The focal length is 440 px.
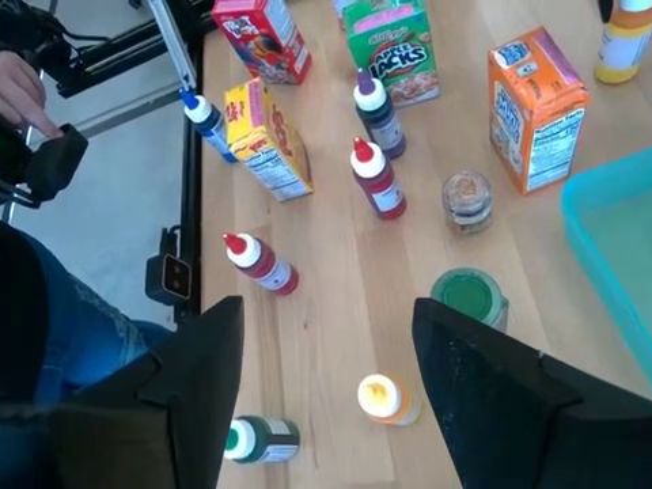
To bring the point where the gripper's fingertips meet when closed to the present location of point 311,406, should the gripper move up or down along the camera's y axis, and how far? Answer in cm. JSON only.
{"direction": "down", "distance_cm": 13.3}

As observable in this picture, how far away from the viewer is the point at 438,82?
0.47 meters

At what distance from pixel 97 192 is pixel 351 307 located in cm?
185.2

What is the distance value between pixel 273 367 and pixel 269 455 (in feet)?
0.31

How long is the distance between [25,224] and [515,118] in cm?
230.7

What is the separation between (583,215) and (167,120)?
188.5cm

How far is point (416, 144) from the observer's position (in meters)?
0.48

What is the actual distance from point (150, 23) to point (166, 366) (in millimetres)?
810

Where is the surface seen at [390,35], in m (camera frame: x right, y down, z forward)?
(0.059, -0.192, 0.410)

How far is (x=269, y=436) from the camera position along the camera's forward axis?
0.35m

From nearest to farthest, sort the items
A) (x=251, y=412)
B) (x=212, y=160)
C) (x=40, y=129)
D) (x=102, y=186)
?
(x=40, y=129) → (x=251, y=412) → (x=212, y=160) → (x=102, y=186)

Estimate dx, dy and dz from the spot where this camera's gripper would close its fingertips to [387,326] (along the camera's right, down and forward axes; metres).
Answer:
(0.055, 0.058, 0.306)

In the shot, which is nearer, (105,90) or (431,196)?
(431,196)

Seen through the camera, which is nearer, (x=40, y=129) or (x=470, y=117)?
(x=40, y=129)

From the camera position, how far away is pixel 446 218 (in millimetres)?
438

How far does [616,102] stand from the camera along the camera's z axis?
0.43 m

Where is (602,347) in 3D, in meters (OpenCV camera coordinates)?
(0.212, 0.079, 0.356)

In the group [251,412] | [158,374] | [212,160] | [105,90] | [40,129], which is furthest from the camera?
[105,90]

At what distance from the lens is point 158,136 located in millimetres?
1917

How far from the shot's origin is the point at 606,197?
37.8 centimetres

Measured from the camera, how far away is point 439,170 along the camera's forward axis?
0.46 meters

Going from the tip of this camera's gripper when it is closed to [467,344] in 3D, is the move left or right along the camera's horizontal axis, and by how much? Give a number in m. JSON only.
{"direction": "right", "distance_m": 0.024}

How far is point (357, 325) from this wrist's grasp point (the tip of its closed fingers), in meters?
0.32

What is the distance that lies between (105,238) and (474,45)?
170.5 cm

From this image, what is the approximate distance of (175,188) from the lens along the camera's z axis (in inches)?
69.27

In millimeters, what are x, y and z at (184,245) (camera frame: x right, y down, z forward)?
(-172, 1, 520)

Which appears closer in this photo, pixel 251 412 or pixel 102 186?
pixel 251 412
